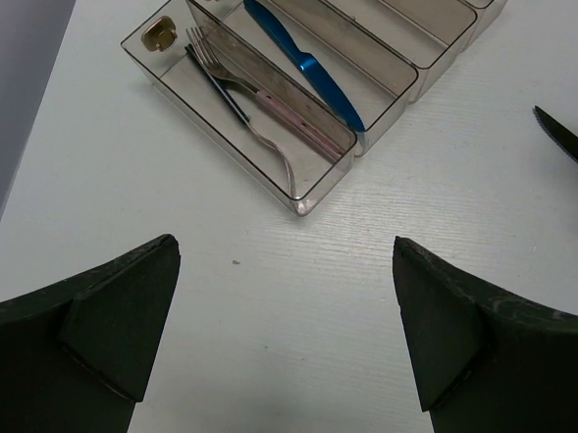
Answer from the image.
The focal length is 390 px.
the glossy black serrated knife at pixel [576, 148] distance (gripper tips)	34.2 centimetres
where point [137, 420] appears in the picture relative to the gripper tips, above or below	below
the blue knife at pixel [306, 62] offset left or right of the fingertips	right 1.2 centimetres
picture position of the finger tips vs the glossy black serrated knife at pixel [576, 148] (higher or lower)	lower
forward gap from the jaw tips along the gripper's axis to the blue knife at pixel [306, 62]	28.3 centimetres
